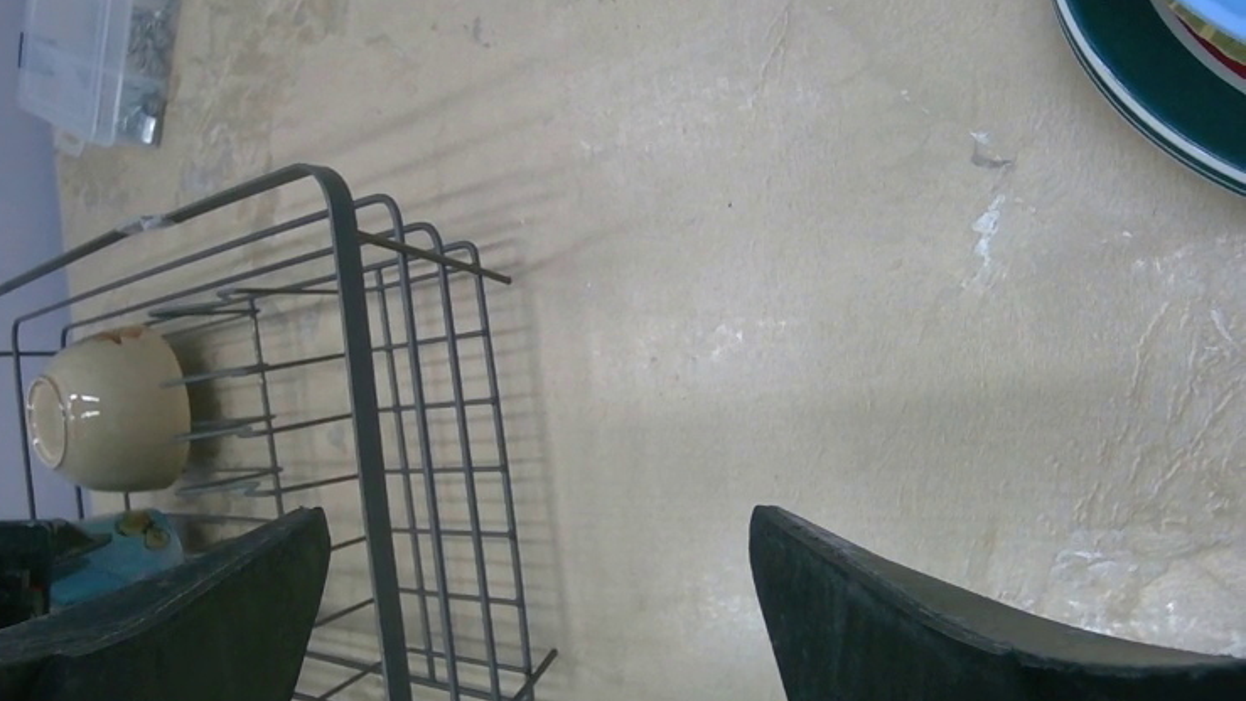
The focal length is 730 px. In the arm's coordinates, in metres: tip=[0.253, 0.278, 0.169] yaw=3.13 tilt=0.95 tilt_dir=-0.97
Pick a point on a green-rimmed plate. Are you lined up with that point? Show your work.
Green-rimmed plate: pixel (1179, 103)
Where the gripper would land if it went straight down: (798, 438)
Offset right in the picture ≈ 0.106 m
Offset up in the picture ≈ 0.094 m
Picture right, in the arm's axes = (cos(yaw), sin(yaw)) = (cos(3.13), sin(3.13)) = (-1.000, 0.012)
Picture up, in the arm's axes = (-sin(yaw), cos(yaw)) = (-0.012, -1.000)
Move = offset right · picture right + offset up · picture up = 0.106 · (-1.000, 0.012) + 0.094 · (-0.012, -1.000) = (-0.107, -0.093) m
Goal = tip + move = (0.253, 0.278) + (-0.107, -0.093) = (0.146, 0.185) m
Distance to move = √((-0.107)² + (-0.093)²) = 0.142 m
Lined up (within 0.02 m)? 0.142 ≥ 0.02, so no
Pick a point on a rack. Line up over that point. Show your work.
Rack: pixel (285, 395)
Where the gripper would land if it went straight down: (798, 438)
Offset right in the picture ≈ -0.311 m
Offset up in the picture ≈ 0.004 m
Picture right, in the arm's axes = (cos(yaw), sin(yaw)) = (cos(3.13), sin(3.13)) = (-1.000, 0.012)
Picture up, in the arm's axes = (-sin(yaw), cos(yaw)) = (-0.012, -1.000)
Move = offset right · picture right + offset up · picture up = -0.311 · (-1.000, 0.012) + 0.004 · (-0.012, -1.000) = (0.311, -0.008) m
Goal = tip + move = (0.253, 0.278) + (0.311, -0.008) = (0.564, 0.270) m
Distance to move = √(0.311² + (-0.008)²) = 0.311 m
Lined up before the move (within 0.02 m)? 0.311 ≥ 0.02, so no
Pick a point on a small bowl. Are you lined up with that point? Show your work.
Small bowl: pixel (107, 410)
Where the gripper would land if it went straight down: (798, 438)
Offset right in the picture ≈ -0.393 m
Offset up in the picture ≈ -0.004 m
Picture right, in the arm's axes = (cos(yaw), sin(yaw)) = (cos(3.13), sin(3.13)) = (-1.000, 0.012)
Picture up, in the arm's axes = (-sin(yaw), cos(yaw)) = (-0.012, -1.000)
Move = offset right · picture right + offset up · picture up = -0.393 · (-1.000, 0.012) + (-0.004) · (-0.012, -1.000) = (0.393, -0.001) m
Goal = tip + move = (0.253, 0.278) + (0.393, -0.001) = (0.646, 0.277) m
Distance to move = √(0.393² + (-0.001)²) = 0.393 m
Lined up (within 0.02 m)? 0.393 ≥ 0.02, so no
